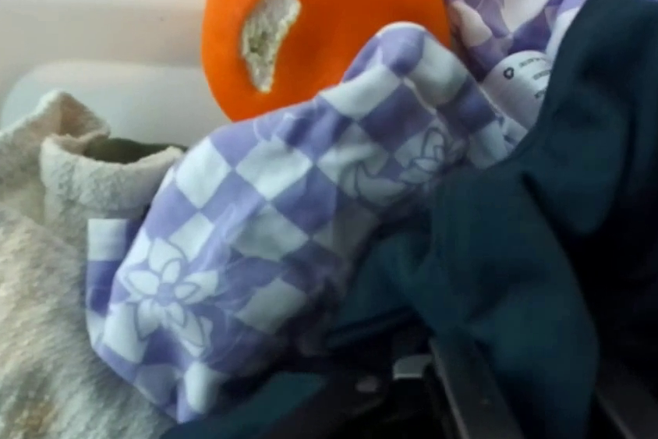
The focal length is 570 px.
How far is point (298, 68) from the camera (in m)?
0.164
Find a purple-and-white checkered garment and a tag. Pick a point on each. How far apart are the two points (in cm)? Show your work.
Purple-and-white checkered garment: pixel (214, 281), depth ≈ 14.8 cm
Tag: pixel (516, 82), depth ≈ 17.9 cm
Difference in the image plane ≈ 10.5 cm
Depth difference = 17.9 - 14.8 = 3.1 cm
Distance = √(difference in the image plane² + depth difference²) = √(10.5² + 3.1²) = 10.9 cm
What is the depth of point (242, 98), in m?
0.169
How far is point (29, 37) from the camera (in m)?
0.204
